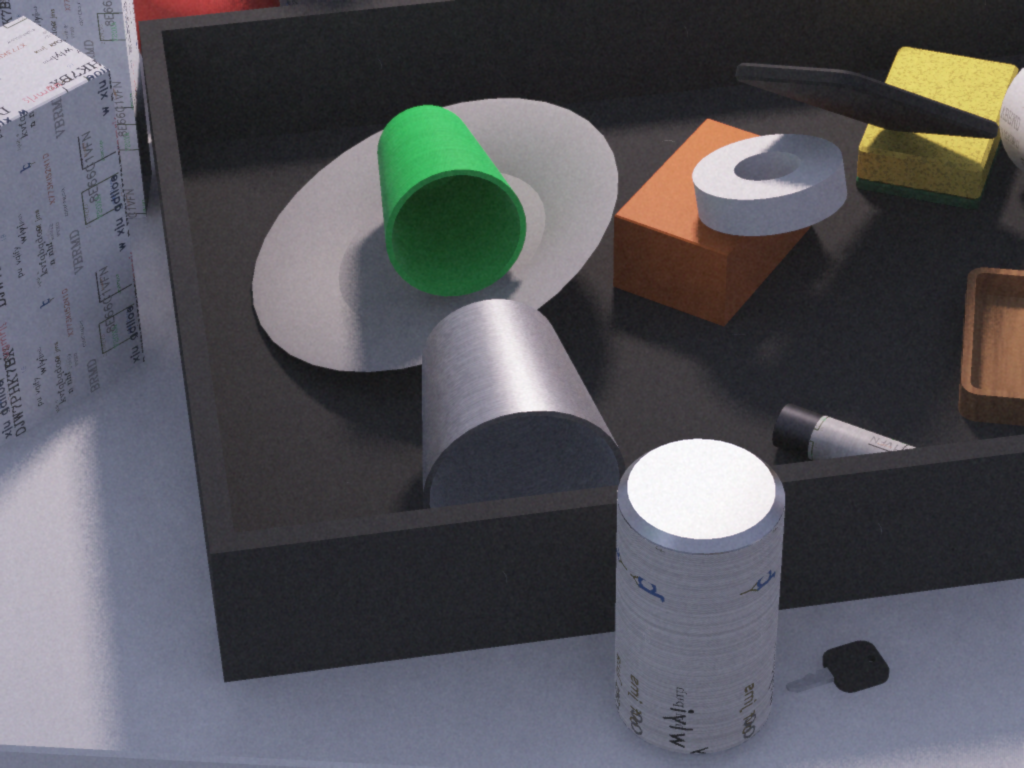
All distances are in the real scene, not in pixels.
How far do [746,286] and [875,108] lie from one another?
0.346 feet

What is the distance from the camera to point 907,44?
1592 millimetres

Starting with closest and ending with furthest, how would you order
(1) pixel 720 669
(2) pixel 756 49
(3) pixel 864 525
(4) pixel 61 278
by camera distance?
(1) pixel 720 669, (3) pixel 864 525, (4) pixel 61 278, (2) pixel 756 49

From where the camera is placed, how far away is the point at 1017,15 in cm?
159.2

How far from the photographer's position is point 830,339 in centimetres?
142.6

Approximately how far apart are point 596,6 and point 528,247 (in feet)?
0.590

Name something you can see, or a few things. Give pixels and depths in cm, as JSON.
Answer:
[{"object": "key", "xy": [847, 669], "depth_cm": 125.7}, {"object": "plate", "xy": [351, 275], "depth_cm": 145.7}]

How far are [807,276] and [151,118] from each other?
0.330 meters

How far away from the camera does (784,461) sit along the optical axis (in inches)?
53.52

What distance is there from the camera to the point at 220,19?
59.62 inches

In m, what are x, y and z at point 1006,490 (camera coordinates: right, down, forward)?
(0.211, 0.045, 1.267)

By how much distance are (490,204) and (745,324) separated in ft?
0.446

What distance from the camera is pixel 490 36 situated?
154.3cm

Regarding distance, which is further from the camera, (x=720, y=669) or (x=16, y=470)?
(x=16, y=470)

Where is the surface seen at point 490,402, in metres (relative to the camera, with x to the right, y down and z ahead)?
(-0.009, 0.008, 1.262)

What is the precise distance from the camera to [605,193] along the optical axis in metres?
1.415

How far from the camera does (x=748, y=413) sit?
1.385 m

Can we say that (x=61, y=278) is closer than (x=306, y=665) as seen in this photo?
No
